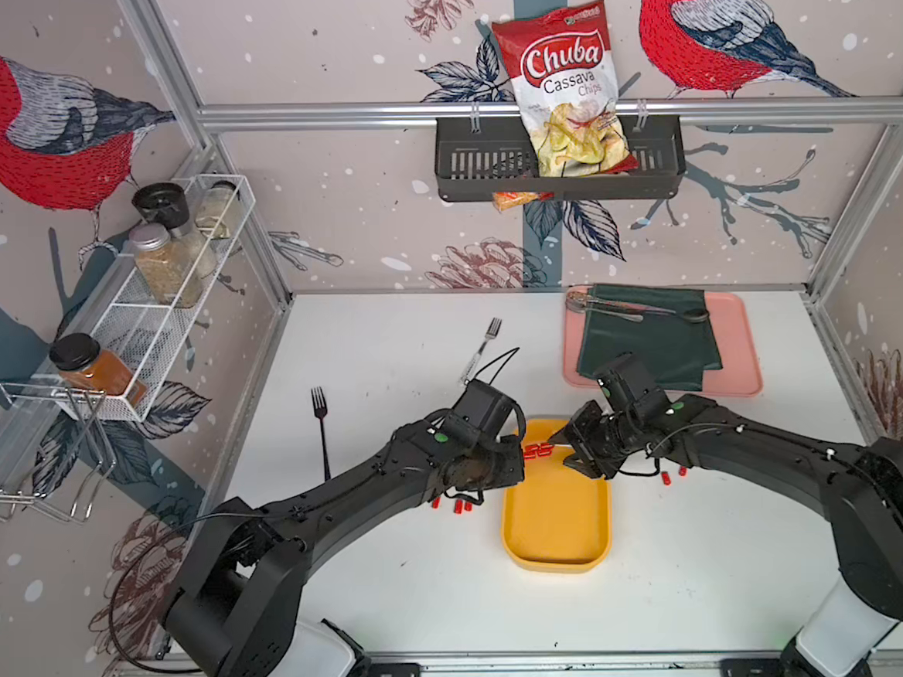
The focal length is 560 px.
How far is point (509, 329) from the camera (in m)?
1.16
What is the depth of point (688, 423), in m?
0.64
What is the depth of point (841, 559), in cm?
49.3
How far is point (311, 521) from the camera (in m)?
0.48
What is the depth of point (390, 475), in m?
0.56
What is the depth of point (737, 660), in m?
0.77
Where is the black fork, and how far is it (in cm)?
(318, 395), 105.1 cm
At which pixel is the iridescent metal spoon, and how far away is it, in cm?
(581, 302), 120.5 cm
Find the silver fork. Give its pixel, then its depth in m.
(493, 331), 1.158 m
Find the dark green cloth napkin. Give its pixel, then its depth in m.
(625, 329), 1.168 m
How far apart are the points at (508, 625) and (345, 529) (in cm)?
43.8
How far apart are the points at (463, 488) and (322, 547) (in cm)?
33.3
